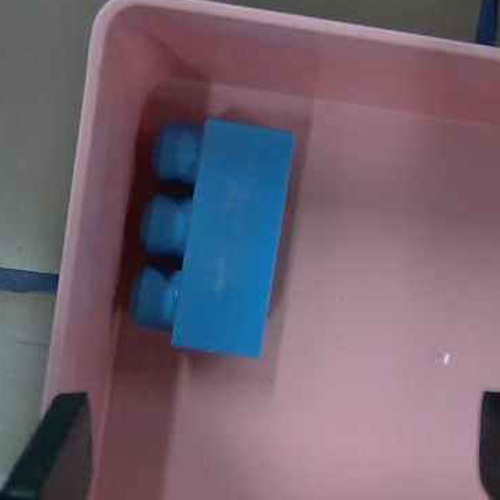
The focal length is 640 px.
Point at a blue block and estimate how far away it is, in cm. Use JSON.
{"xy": [223, 232], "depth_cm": 26.2}
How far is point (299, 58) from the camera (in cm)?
22.8
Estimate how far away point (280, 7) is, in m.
0.298
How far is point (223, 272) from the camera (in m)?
0.262
